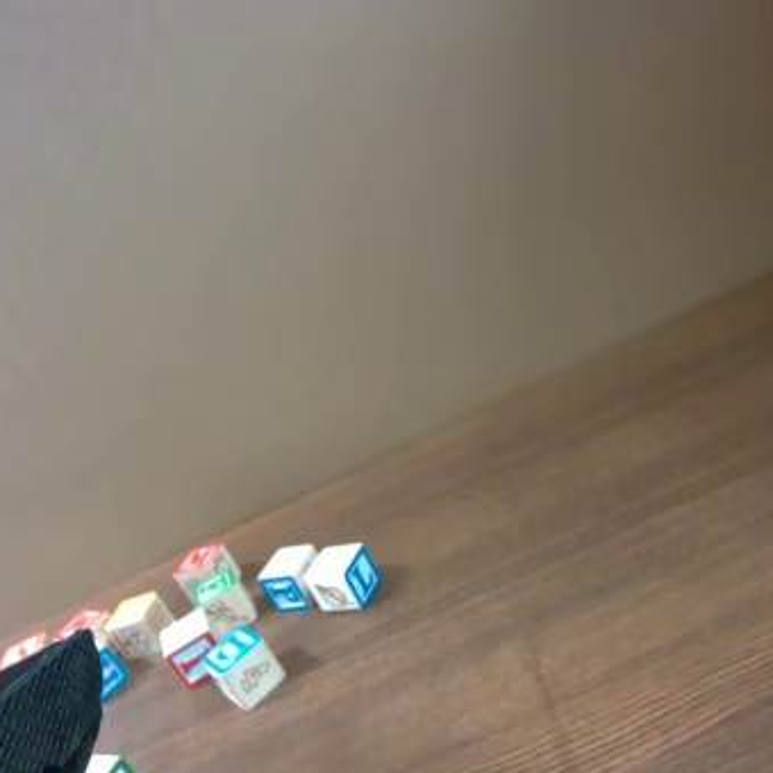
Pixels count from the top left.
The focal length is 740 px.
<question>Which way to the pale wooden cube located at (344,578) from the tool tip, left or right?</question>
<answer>Going by the photo, left.</answer>
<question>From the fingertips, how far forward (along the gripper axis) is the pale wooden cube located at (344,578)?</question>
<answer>Roughly 294 millimeters.</answer>
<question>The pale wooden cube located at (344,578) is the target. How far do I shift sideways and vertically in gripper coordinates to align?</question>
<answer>Shift 71 millimeters to the left and 211 millimeters down.</answer>
